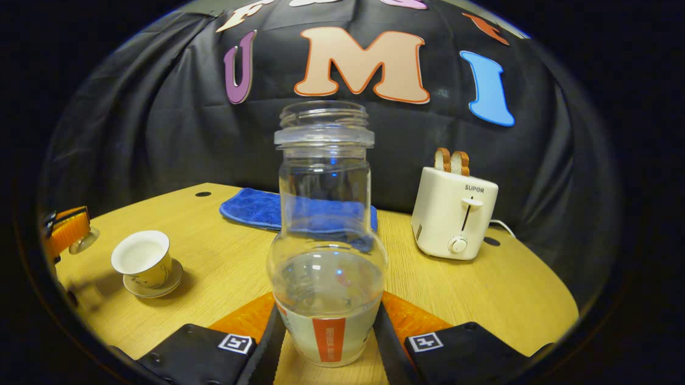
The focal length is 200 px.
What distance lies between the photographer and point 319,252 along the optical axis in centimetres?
7.4

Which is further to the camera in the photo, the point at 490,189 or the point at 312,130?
the point at 490,189

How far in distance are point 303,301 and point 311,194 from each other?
0.05 m

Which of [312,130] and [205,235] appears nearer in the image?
[312,130]

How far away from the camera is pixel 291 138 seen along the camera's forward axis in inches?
2.70

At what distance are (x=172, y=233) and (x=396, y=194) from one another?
1.819ft

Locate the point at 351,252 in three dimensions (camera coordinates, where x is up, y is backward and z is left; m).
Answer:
(-0.028, -0.077, -0.004)

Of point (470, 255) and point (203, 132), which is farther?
point (203, 132)

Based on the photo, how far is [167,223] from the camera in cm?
30.5

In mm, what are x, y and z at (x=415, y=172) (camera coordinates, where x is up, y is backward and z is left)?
(63, -482, -192)

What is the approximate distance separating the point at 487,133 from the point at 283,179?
554 mm

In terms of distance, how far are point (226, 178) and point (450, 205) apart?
27.37 inches

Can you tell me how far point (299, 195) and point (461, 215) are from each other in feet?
0.91

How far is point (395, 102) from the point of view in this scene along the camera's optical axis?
436mm

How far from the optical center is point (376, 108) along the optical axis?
0.45 meters

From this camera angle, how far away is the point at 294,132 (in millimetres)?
69

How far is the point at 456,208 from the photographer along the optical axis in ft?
0.85

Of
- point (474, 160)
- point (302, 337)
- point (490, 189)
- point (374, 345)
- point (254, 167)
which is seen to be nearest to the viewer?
point (302, 337)

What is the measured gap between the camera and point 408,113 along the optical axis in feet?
1.44

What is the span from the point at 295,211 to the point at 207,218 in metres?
0.42

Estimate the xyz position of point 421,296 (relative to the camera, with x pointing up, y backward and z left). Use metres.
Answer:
(-0.144, -0.196, -0.102)

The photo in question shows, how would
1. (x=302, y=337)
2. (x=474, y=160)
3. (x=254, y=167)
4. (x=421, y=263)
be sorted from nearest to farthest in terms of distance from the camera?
(x=302, y=337) < (x=421, y=263) < (x=474, y=160) < (x=254, y=167)

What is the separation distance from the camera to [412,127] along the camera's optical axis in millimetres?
447
